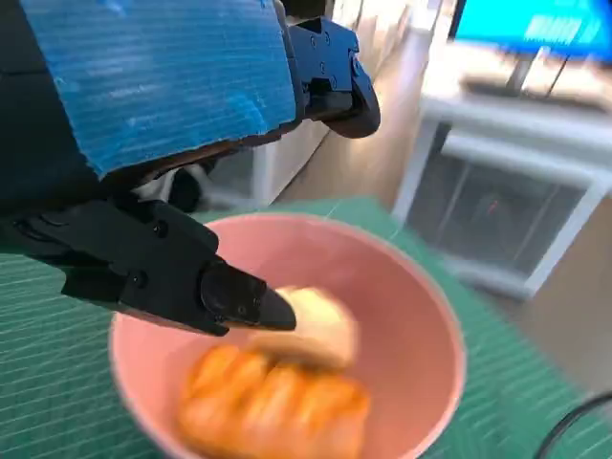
Prompt: Compare the depth of point (302,170) and point (606,137). Which is farther?
Response: Point (302,170).

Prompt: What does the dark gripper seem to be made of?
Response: It seems to be made of black plastic or metal parts, with blue tape on part of it.

Prompt: Tell me if point (457,424) is nearer to the camera than 400mm.
Response: Yes.

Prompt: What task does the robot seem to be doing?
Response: It seems to be picking up or placing food-like items in a pink bowl.

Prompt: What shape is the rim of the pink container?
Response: The rim is round.

Prompt: Camera-to-point (300,265) range?
Response: Roughly 295mm.

Prompt: I'd like the distance from the camera to the bowl at (420,315).
Response: Roughly 235mm.

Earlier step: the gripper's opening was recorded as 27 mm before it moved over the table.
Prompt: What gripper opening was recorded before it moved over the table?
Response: The recorded gripper opening was 27 mm.

